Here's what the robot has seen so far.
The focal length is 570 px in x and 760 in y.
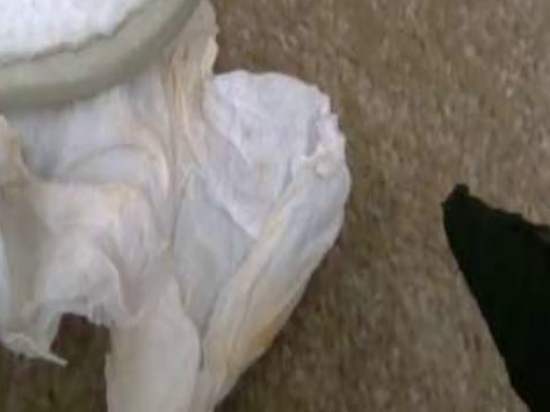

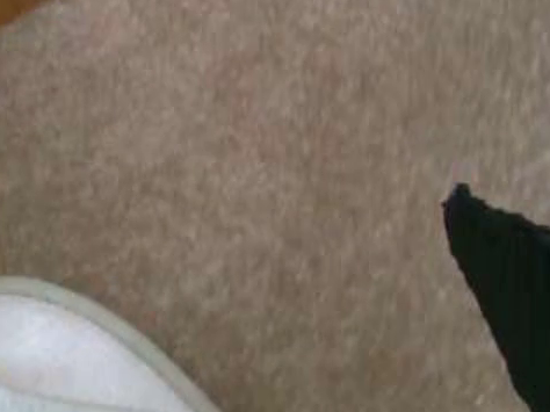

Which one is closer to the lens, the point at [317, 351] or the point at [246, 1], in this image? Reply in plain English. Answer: That would be the point at [317, 351].
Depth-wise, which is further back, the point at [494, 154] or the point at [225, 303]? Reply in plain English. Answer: The point at [494, 154] is further.
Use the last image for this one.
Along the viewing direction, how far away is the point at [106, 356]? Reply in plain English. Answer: I'd say 20.4cm.
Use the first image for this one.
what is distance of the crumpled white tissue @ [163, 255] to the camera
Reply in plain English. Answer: Somewhere near 12.1cm.
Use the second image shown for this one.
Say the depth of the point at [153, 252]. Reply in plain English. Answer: The camera is 24.9cm from the point at [153, 252].
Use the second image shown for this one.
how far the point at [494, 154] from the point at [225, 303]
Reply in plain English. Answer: Approximately 13.2cm.
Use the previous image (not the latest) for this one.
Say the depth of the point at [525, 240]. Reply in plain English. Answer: Looks like 10.9cm.
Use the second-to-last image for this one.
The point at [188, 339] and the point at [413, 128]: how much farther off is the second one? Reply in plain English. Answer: The point at [413, 128] is farther by 4.1cm.
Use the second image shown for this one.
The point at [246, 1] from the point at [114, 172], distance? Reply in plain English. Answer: Roughly 11.1cm in a straight line.
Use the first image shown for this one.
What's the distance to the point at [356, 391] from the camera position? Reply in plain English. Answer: The camera is 13.7cm from the point at [356, 391].
